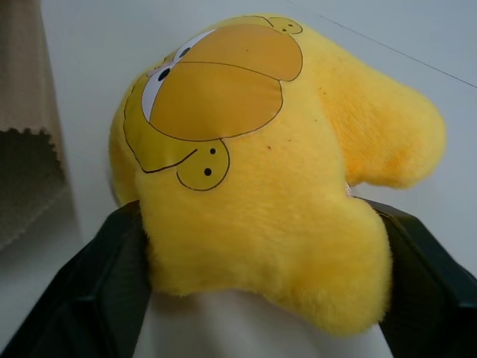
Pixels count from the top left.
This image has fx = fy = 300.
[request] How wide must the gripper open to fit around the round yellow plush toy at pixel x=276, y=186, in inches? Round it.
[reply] 3
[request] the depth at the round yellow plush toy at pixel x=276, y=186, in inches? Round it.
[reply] 3
